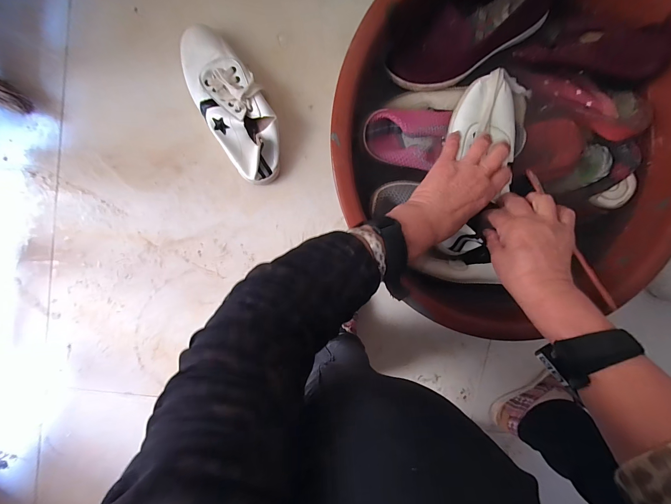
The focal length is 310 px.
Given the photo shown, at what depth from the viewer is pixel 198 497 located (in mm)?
121

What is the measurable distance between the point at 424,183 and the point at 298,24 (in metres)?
0.373

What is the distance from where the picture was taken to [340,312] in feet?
0.854

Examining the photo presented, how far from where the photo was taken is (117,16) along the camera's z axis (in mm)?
484

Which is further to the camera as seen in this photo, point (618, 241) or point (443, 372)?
point (443, 372)

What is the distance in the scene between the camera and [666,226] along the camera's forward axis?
0.441 metres

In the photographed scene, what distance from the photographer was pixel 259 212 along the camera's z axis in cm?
54.0

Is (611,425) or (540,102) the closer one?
(611,425)

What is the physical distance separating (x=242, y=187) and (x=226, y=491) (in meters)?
0.476

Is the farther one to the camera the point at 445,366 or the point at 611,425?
the point at 445,366

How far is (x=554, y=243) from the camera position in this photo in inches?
12.74

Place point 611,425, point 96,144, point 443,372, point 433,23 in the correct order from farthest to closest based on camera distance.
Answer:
point 443,372 → point 96,144 → point 433,23 → point 611,425

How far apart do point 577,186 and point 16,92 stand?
868 mm

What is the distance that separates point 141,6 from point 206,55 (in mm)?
145

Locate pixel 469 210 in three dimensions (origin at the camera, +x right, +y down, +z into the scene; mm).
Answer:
(149, -46, 342)

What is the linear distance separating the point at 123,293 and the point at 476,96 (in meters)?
0.633

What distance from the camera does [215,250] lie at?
53.5 centimetres

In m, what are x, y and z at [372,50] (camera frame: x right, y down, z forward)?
(0.046, -0.249, 0.381)

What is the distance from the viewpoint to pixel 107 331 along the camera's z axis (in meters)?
0.529

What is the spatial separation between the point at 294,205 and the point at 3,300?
0.566 meters

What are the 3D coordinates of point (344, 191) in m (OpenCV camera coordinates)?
(0.011, -0.077, 0.390)

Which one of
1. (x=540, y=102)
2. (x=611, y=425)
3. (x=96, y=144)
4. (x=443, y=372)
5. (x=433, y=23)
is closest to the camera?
(x=611, y=425)

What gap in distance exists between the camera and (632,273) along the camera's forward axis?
1.483 ft
